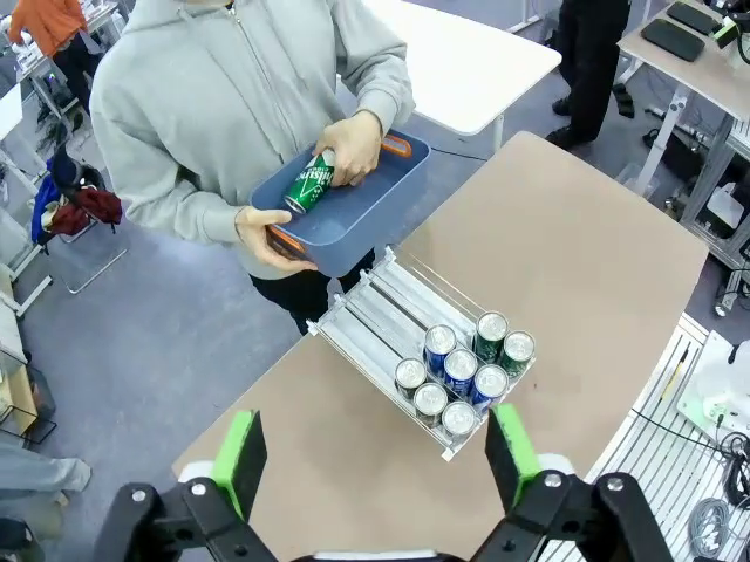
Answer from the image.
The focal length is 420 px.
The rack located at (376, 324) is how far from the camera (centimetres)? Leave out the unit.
83.6
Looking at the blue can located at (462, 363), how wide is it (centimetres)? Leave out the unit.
4.7
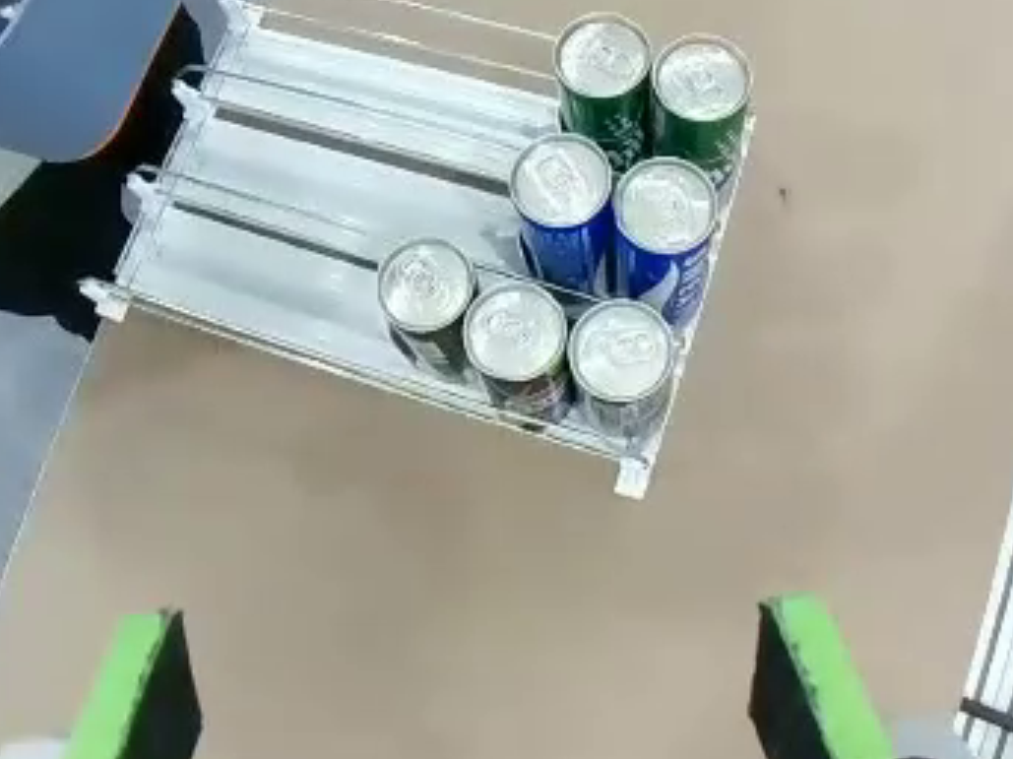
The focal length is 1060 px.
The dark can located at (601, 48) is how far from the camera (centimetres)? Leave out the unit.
54.9
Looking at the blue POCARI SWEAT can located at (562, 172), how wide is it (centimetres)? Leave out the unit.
4.4
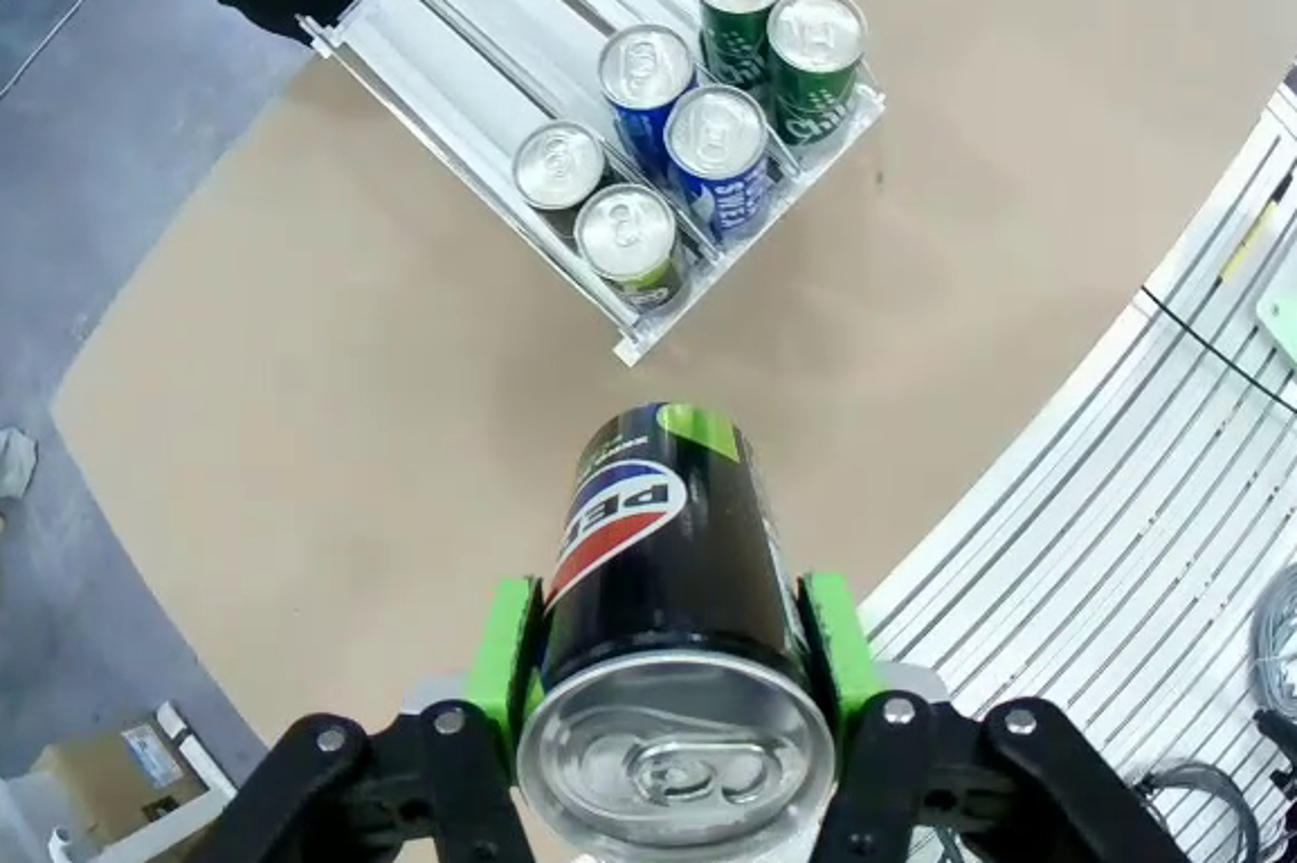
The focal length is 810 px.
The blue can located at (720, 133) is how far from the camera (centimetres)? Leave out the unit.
39.8
